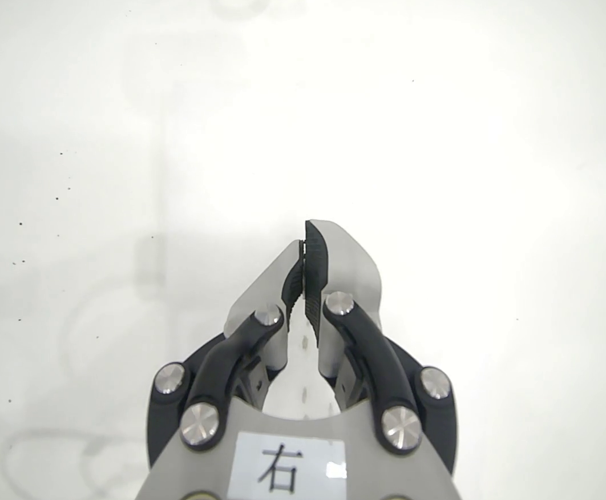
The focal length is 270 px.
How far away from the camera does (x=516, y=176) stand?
188mm

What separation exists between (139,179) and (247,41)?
4.73 inches

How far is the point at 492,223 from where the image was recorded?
187 millimetres

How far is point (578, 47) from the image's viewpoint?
0.638ft

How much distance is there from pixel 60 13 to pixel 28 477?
0.328 m

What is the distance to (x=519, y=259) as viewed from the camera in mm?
187

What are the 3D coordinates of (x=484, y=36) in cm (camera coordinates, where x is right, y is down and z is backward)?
(13.7, -16.0, -18.9)

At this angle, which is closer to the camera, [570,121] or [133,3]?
[133,3]

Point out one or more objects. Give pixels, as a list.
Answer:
- white rectangular sticker [287, 467]

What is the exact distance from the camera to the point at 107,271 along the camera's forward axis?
16.4 centimetres

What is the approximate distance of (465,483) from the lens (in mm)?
185

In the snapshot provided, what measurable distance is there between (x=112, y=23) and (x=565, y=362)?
40.8 centimetres

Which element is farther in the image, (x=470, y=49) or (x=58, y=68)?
(x=470, y=49)

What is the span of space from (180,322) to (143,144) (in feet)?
0.389

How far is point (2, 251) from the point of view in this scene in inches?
6.16

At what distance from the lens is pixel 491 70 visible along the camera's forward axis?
0.618ft

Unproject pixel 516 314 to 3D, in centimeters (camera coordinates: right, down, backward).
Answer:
(14.8, 4.4, -18.8)
